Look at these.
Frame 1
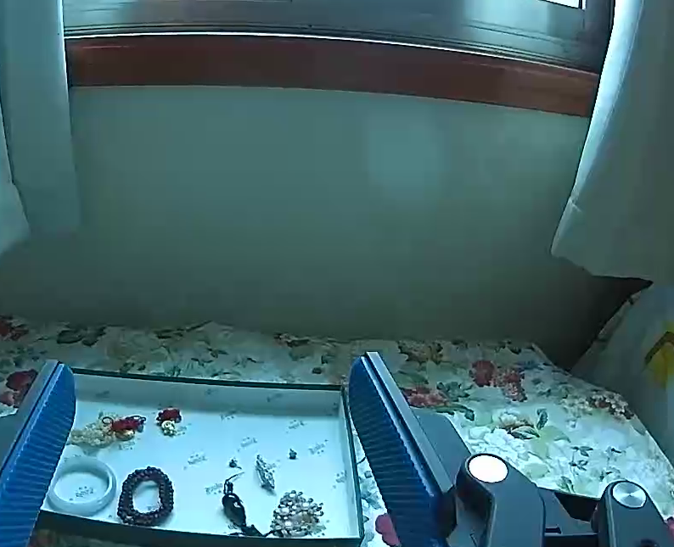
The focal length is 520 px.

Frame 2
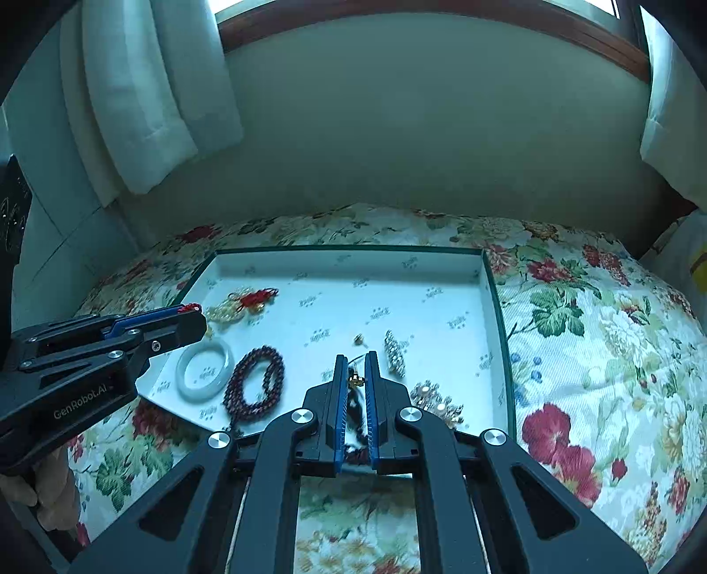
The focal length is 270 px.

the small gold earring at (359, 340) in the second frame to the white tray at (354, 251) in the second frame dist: 0.10m
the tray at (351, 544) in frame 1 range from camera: 0.40m
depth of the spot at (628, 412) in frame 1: 0.62m
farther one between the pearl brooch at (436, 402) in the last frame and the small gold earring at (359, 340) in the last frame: the small gold earring
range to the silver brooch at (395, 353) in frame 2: 0.22m
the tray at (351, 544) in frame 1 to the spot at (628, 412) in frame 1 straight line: 0.44m
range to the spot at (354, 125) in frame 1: 0.70m
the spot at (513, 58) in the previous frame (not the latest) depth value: 0.69m
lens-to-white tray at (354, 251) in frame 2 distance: 0.29m
